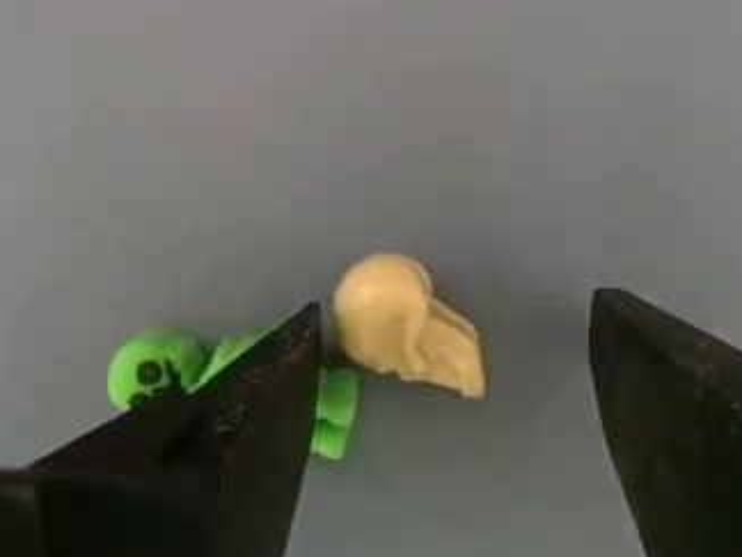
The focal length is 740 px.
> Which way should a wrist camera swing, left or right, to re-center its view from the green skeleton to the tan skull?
Right
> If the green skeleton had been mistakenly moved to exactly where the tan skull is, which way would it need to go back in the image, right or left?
Left
